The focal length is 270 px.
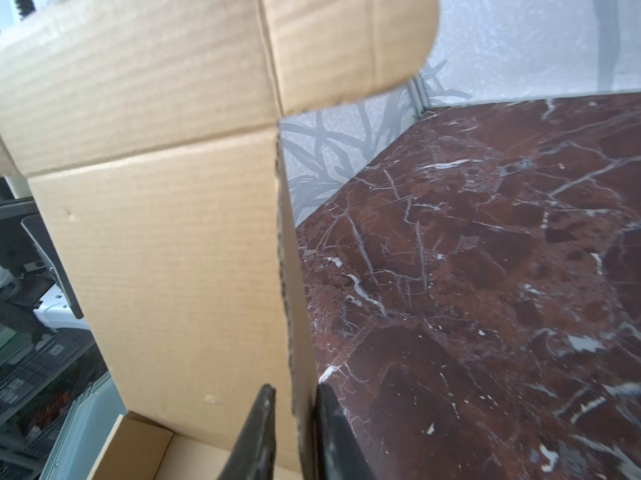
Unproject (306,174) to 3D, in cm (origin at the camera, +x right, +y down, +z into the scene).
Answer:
(-4.4, -17.5, 77.4)

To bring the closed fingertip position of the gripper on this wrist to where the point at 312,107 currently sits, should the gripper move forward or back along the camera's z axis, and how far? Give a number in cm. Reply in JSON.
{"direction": "back", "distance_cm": 2.5}

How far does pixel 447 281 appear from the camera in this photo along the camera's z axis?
389mm

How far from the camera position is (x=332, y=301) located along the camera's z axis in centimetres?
46.9

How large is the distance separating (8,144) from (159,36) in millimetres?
98

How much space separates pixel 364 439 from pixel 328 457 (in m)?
0.29

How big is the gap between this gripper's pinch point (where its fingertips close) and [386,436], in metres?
0.26

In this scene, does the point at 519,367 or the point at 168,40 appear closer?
the point at 168,40

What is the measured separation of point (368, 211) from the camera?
59.5 cm

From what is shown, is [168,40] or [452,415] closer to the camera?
[168,40]

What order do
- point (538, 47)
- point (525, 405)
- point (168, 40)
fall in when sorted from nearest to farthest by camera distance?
point (168, 40) < point (525, 405) < point (538, 47)

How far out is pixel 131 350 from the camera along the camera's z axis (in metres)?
0.16

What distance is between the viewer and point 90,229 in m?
0.12

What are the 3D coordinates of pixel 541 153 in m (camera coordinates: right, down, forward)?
(0.338, -0.126, 0.460)

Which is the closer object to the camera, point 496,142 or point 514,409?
point 514,409

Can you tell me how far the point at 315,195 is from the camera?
0.81m

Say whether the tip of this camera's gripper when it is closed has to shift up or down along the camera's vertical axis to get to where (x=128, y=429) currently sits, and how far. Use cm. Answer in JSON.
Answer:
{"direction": "down", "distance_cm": 7.1}

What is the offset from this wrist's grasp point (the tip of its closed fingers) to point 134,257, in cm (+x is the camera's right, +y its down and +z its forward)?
(-8.0, -4.3, 2.7)

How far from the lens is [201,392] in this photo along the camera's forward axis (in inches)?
6.21

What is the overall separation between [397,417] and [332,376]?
9.8 cm

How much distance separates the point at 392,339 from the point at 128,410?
29.9 centimetres

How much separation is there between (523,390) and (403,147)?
555mm

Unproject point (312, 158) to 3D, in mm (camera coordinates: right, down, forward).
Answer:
(-28, -215, 765)

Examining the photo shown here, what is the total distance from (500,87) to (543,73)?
0.08 m

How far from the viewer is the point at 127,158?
0.316 ft

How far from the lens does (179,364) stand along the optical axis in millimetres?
152

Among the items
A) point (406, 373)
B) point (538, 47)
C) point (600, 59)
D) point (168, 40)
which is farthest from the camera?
point (538, 47)
